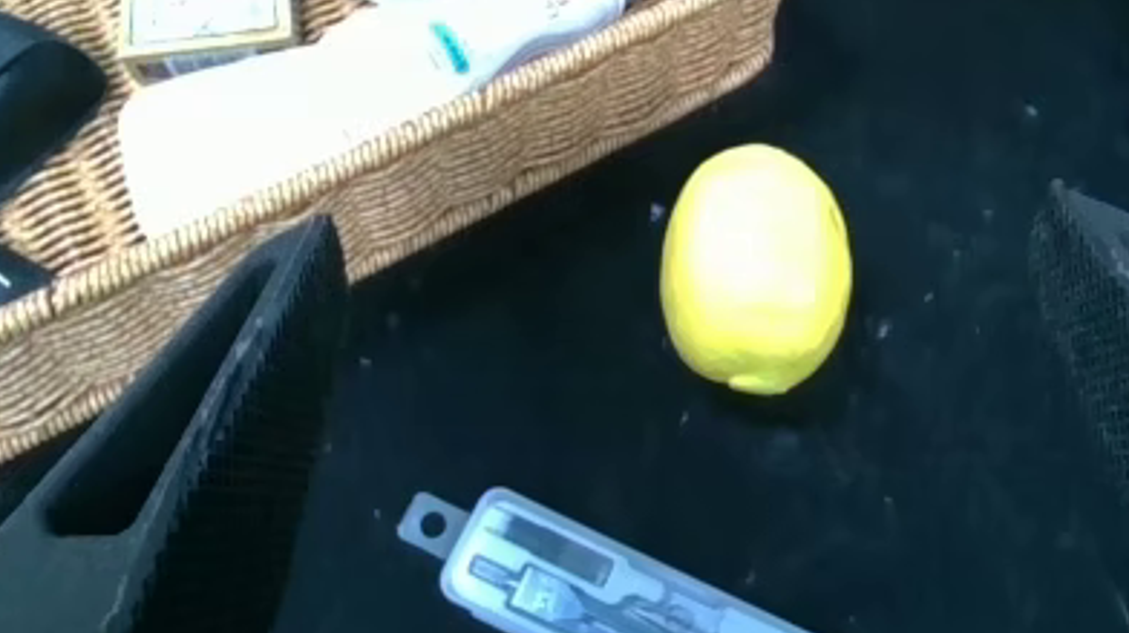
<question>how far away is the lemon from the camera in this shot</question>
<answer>27.8 cm</answer>
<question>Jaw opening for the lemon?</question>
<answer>5.7 cm</answer>
